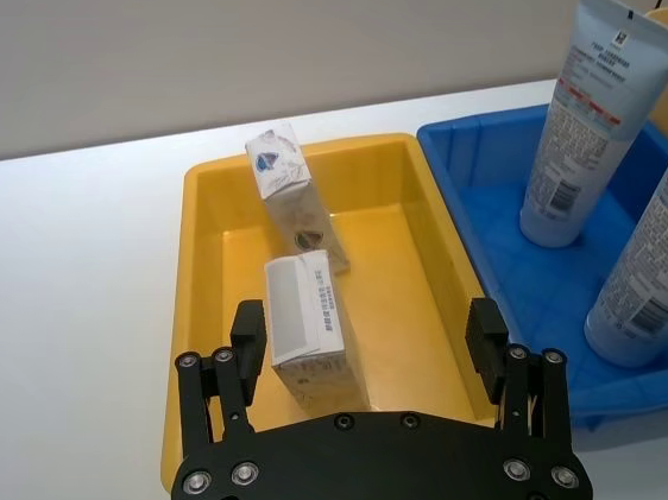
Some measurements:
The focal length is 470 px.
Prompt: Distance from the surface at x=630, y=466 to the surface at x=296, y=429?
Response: In the real scene, the surface at x=296, y=429 and the surface at x=630, y=466 are separated by 25.7 centimetres, point to point.

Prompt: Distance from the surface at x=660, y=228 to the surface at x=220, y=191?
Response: In the real scene, the surface at x=220, y=191 and the surface at x=660, y=228 are separated by 30.6 centimetres, point to point.

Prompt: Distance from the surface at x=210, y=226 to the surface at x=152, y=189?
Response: In the real scene, the surface at x=152, y=189 and the surface at x=210, y=226 are separated by 11.7 centimetres, point to point.

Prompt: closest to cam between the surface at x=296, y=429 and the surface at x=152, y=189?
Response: Weighing the surface at x=296, y=429 against the surface at x=152, y=189 for camera distance, the nearer is the surface at x=296, y=429.

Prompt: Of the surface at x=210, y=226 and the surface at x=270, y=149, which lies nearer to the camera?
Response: Of the surface at x=210, y=226 and the surface at x=270, y=149, the shallower in depth is the surface at x=270, y=149.

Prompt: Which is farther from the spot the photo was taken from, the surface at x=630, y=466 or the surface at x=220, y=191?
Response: Ranking the surface at x=630, y=466 and the surface at x=220, y=191 by depth, the farther comes out as the surface at x=220, y=191.

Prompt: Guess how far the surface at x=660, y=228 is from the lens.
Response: Looking through the camera, the surface at x=660, y=228 is about 23.8 centimetres away.

